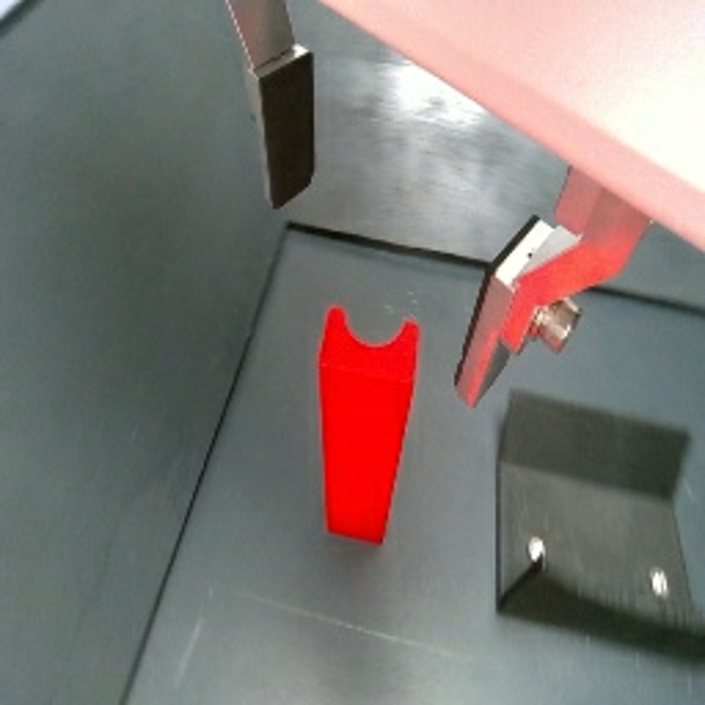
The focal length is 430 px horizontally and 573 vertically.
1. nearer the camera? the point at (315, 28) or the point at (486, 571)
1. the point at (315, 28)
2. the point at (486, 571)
2
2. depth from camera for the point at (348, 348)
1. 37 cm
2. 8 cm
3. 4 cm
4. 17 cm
4
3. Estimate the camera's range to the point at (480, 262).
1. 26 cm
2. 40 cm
2
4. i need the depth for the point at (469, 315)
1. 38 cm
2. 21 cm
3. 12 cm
1
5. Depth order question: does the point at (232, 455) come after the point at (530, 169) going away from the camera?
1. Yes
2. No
2
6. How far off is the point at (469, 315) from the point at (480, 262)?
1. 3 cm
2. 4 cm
2
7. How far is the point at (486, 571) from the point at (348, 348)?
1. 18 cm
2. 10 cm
1
